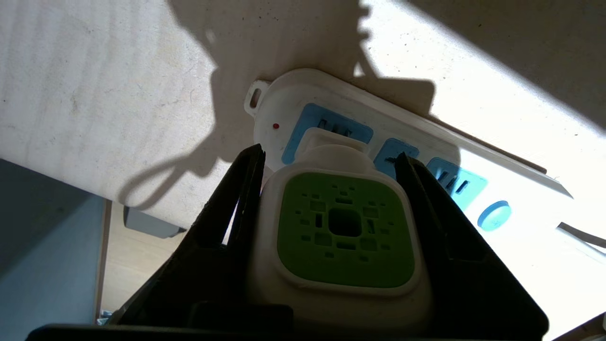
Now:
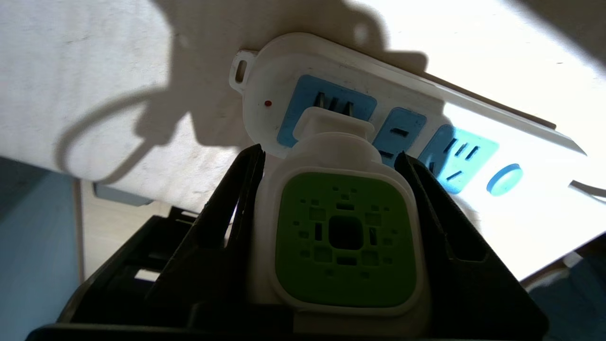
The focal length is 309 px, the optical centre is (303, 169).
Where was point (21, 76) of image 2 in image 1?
[118, 129]
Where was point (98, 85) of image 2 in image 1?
[176, 138]
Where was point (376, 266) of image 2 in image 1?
on the gripper
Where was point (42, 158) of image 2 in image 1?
[116, 195]
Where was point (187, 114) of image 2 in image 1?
hidden
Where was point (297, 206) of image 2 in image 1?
on the gripper
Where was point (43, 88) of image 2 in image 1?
[132, 138]
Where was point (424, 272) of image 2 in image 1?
on the gripper
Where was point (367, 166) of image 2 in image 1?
on the gripper
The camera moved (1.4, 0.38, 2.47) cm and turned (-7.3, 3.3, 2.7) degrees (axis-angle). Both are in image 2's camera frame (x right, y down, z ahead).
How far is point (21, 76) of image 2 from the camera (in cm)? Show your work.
Same point in image 1: (118, 129)
Lens distortion: small
With the camera's turn undone = (118, 129) rotated by (7.3, -3.3, -2.7) degrees = (85, 96)
Shift in x = 85 − 21 = 64 px
Pixels from centre = 85 − 303 = -218 px
Depth = (focal length × move right − pixels from centre × move ahead) / shift = (309 × 1.4 − (-218) × 2.47) / 64 = (432.6 − (-538.46)) / 64 = 971.06 / 64 = 15.2 cm
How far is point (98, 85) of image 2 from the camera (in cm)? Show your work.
Same point in image 1: (176, 138)
Lens distortion: small
With the camera's turn undone = (176, 138) rotated by (7.3, -3.3, -2.7) degrees = (149, 103)
Shift in x = 149 − 98 = 51 px
Pixels from centre = 149 − 303 = -154 px
Depth = (focal length × move right − pixels from centre × move ahead) / shift = (309 × 1.4 − (-154) × 2.47) / 51 = (432.6 − (-380.38)) / 51 = 812.98 / 51 = 15.9 cm
